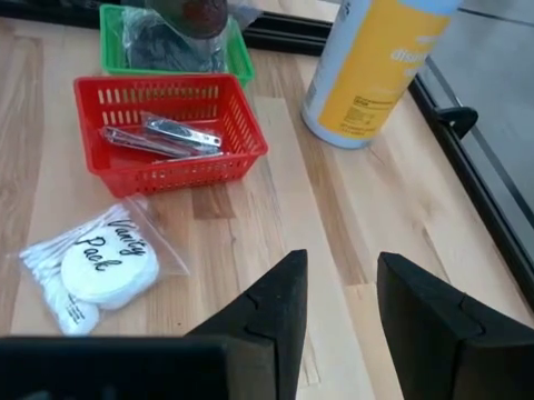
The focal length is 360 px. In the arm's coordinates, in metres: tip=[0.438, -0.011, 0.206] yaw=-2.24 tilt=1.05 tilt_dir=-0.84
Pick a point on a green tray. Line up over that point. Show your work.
Green tray: pixel (114, 61)
Going straight down, the gripper lands at: (238, 394)
Error right in the image ≈ -0.173 m
Error up in the image ≈ 0.288 m
Image right, in the arm's axes = (cos(yaw), sin(yaw)) = (cos(-2.24), sin(-2.24)) = (-0.620, -0.784)
Image up, in the arm's axes = (-sin(yaw), cos(yaw)) = (0.784, -0.620)
Move = error right · image right + error up · image up = -0.173 · (-0.620, -0.784) + 0.288 · (0.784, -0.620) = (0.333, -0.043) m
Goal = tip + move = (0.438, -0.011) + (0.333, -0.043) = (0.771, -0.054) m
Length of the move = √(0.333² + (-0.043)²) = 0.336 m
Lined up before the move (within 0.02 m)? 0.336 ≥ 0.02, so no
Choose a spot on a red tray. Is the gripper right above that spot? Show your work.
Red tray: pixel (200, 100)
Going straight down, the gripper lands at: (238, 394)
Error right in the image ≈ -0.083 m
Error up in the image ≈ 0.279 m
Image right, in the arm's axes = (cos(yaw), sin(yaw)) = (cos(-2.24), sin(-2.24)) = (-0.620, -0.784)
Image up, in the arm's axes = (-sin(yaw), cos(yaw)) = (0.784, -0.620)
Move = error right · image right + error up · image up = -0.083 · (-0.620, -0.784) + 0.279 · (0.784, -0.620) = (0.270, -0.108) m
Goal = tip + move = (0.438, -0.011) + (0.270, -0.108) = (0.708, -0.119) m
Length of the move = √(0.270² + (-0.108)²) = 0.291 m
Lined up (within 0.02 m)? 0.291 ≥ 0.02, so no
